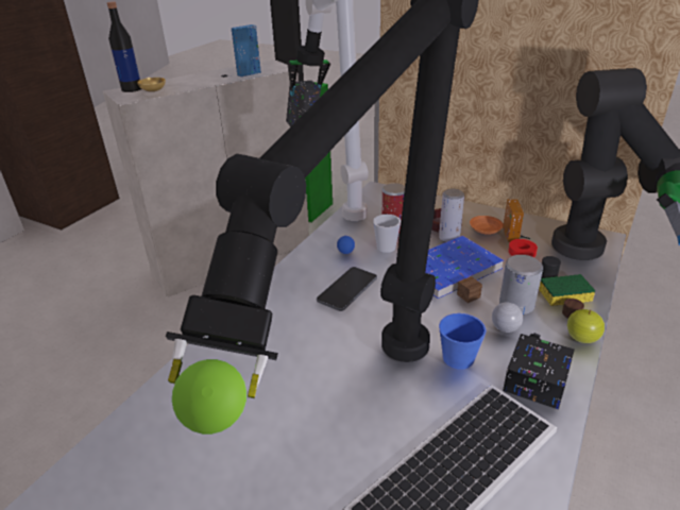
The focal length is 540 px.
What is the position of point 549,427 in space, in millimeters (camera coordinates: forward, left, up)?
(893, -345, -284)

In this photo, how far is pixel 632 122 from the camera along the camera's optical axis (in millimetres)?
1160

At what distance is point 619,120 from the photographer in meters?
1.167

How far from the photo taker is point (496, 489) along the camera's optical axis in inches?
31.74

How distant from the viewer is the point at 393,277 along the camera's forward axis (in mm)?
982

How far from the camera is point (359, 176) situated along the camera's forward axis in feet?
4.733

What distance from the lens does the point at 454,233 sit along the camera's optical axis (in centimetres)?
137.9

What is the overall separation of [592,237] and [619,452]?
755mm

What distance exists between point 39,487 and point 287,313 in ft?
1.770

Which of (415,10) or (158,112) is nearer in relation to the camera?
(415,10)

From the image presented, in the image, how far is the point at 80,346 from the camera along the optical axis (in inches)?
82.77

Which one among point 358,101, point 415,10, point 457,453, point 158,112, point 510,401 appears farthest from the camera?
point 158,112

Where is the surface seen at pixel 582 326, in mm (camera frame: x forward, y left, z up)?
(1044, -467, -138)

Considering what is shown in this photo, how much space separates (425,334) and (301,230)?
5.278 feet

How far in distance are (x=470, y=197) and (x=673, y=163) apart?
59.2 centimetres

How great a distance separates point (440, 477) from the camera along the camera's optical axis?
0.820 meters

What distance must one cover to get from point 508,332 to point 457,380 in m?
0.170

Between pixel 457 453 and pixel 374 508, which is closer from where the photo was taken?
pixel 374 508

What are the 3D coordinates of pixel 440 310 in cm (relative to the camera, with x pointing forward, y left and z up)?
(117.4, -21.7, -12.1)

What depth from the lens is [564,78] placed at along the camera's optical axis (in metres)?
1.379

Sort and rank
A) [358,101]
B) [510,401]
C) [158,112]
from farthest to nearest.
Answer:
1. [158,112]
2. [510,401]
3. [358,101]

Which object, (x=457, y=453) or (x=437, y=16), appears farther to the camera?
(x=457, y=453)

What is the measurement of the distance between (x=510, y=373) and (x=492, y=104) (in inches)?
33.06
